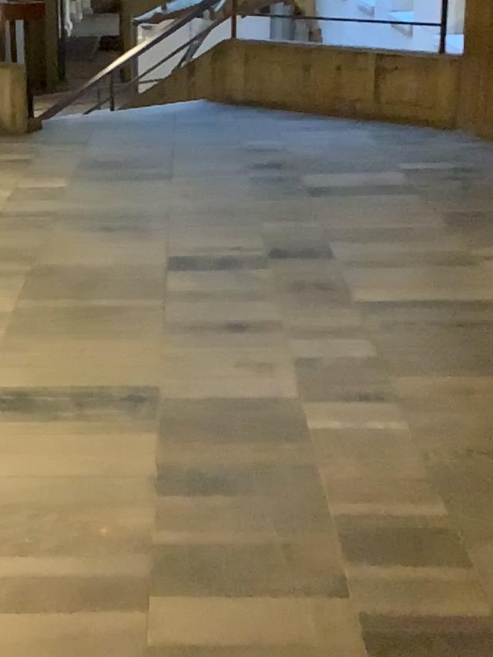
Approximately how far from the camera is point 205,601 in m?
2.90

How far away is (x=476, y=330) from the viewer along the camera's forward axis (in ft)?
15.6

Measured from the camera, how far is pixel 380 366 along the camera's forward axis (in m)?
4.38

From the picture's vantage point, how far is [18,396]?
406 cm

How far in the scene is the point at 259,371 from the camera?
430cm

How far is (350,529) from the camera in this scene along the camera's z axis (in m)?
3.25
